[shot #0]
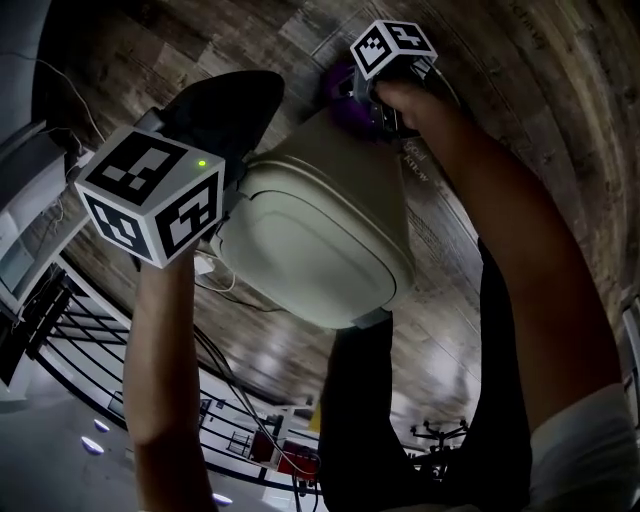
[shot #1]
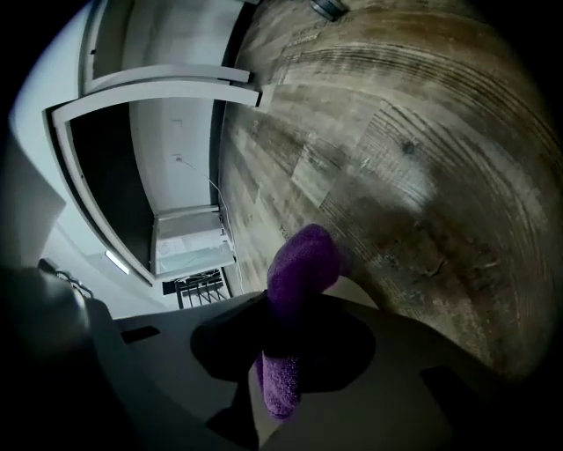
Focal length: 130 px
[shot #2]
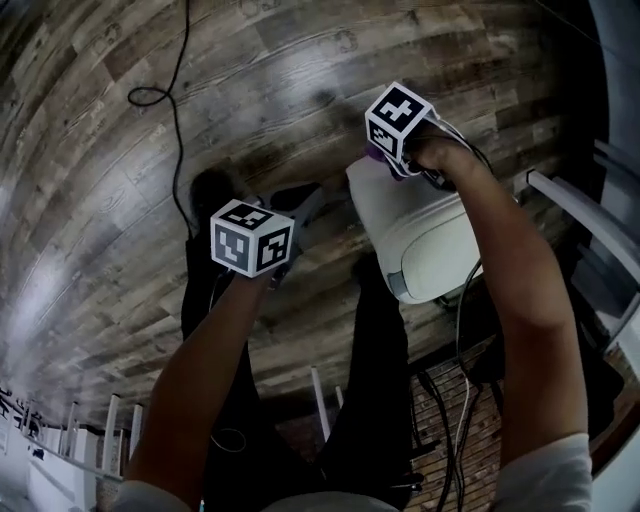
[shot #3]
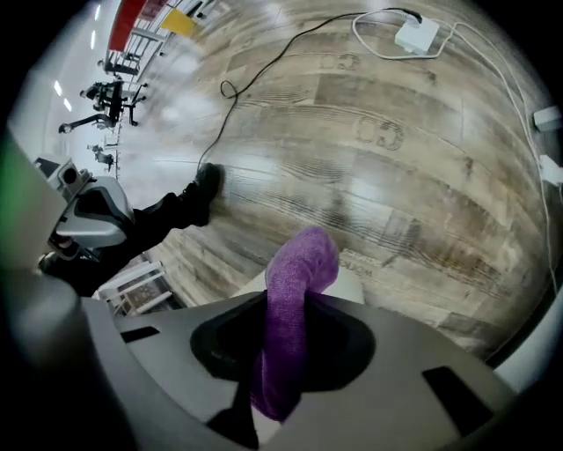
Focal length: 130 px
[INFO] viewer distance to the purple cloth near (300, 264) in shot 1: 9.6 centimetres.
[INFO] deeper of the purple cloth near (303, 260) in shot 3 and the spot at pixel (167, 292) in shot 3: The spot at pixel (167, 292) in shot 3.
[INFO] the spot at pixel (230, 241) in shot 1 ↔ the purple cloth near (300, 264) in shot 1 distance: 100.7 centimetres.
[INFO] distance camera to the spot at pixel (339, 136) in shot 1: 17.2 centimetres.
